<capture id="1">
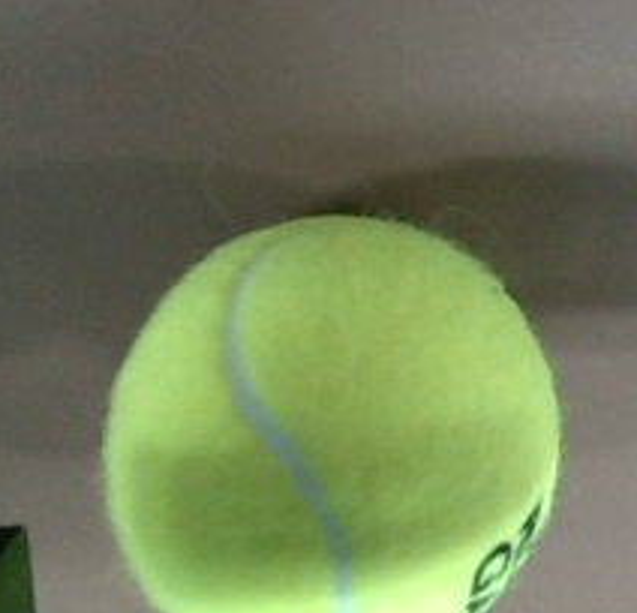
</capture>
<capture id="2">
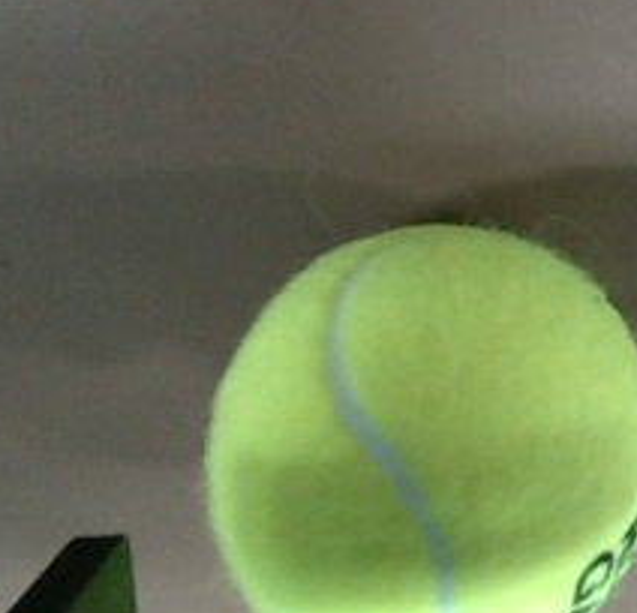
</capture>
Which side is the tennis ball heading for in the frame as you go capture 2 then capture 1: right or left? left
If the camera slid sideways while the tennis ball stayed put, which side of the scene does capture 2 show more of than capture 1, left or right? left
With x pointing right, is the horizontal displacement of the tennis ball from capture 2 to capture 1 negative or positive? negative
